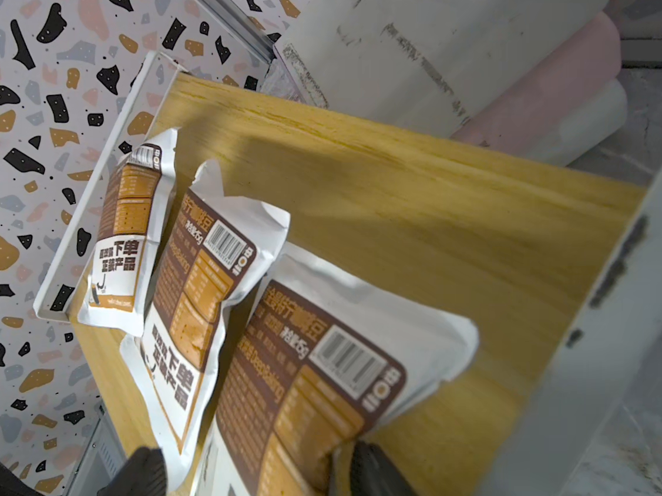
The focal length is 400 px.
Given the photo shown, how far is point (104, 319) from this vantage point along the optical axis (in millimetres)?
220

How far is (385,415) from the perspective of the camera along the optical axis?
9.4 centimetres

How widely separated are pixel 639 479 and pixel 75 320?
1.489 feet

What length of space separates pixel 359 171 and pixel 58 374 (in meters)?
0.814

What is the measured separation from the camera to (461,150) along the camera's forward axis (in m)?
0.145

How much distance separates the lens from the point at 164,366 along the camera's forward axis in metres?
0.164

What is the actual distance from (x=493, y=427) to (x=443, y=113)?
0.228 metres

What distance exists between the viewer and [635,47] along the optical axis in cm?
46.0

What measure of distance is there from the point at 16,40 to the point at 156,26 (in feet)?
0.730

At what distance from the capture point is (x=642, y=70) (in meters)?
0.442

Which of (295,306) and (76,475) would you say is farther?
(76,475)

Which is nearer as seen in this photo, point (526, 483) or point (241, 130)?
point (526, 483)

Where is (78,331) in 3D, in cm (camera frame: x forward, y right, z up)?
(26.2, -18.5, -5.8)

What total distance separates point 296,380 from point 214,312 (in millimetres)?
48

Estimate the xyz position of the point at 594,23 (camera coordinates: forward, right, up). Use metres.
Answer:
(0.308, 0.177, 0.145)

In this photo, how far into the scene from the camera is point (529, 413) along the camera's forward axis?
0.095 m

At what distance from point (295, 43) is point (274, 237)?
11.84 inches

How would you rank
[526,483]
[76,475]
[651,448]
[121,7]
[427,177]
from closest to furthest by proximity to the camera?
[526,483], [427,177], [651,448], [121,7], [76,475]

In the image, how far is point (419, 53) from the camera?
29.7cm

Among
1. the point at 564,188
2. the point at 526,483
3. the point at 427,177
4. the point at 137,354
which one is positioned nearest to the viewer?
the point at 526,483

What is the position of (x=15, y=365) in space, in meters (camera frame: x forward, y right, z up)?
(0.640, -0.582, -0.205)

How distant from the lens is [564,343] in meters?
0.095
